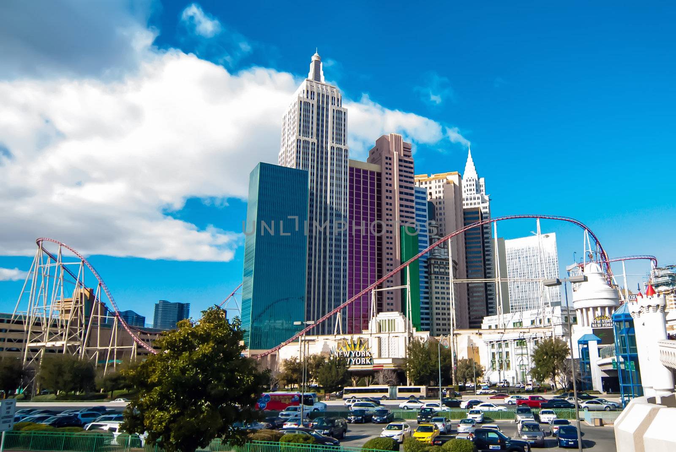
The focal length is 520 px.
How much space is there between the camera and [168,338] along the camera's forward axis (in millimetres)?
24359

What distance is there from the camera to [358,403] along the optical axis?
57.4 m

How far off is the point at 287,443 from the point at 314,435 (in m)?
4.03

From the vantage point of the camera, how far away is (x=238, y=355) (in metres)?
25.4

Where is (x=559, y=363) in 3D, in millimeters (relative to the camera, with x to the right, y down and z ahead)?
(32899, 20487, 77562)

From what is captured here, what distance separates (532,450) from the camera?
104ft

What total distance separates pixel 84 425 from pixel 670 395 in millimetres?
40035

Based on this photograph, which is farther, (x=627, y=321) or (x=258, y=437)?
(x=627, y=321)

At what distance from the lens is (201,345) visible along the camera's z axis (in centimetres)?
2400

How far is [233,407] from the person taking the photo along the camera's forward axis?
2392cm

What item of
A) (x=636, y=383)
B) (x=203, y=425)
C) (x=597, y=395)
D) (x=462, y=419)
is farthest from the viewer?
(x=597, y=395)

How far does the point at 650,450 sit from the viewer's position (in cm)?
1089

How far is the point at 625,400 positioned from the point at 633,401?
40.0 m

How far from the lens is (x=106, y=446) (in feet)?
99.1

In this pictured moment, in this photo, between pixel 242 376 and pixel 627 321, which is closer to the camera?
pixel 242 376

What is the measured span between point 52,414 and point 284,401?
952 inches

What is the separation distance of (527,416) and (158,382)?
3165cm

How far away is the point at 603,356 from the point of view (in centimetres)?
7812

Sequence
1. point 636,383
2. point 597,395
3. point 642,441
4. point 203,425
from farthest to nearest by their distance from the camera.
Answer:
point 597,395 > point 636,383 > point 203,425 > point 642,441

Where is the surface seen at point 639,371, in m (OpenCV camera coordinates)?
(28.27, 13.69, 48.97)

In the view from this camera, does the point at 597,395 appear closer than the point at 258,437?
No

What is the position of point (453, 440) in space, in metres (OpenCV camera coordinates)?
(5.77, 10.70, 25.95)

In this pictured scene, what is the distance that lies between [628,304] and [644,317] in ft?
49.7
